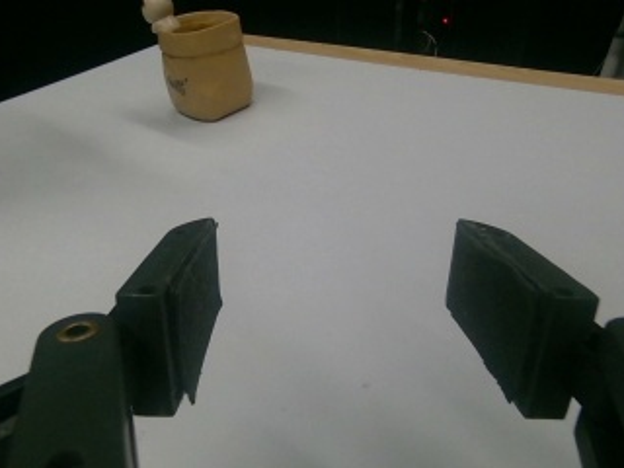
Relative to the point at x=550, y=184, how far back does the point at x=153, y=135 sit?
(A) 21.3 cm
(B) 5.9 cm
(C) 40.3 cm
(D) 11.2 cm
(D)
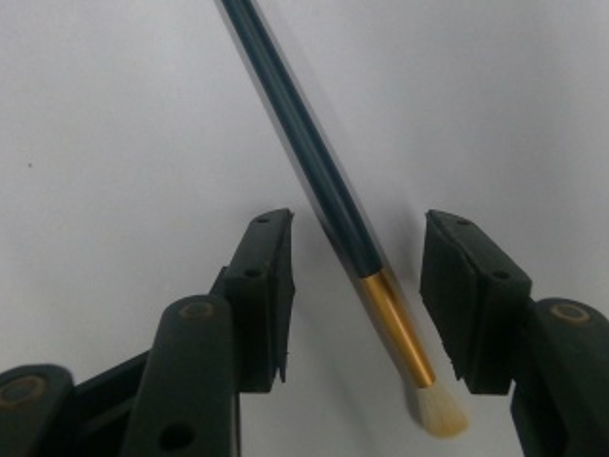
Relative to the point at x=526, y=313, how far back does the point at x=520, y=117 sit?
(A) 3.9 cm
(B) 8.2 cm
(A)
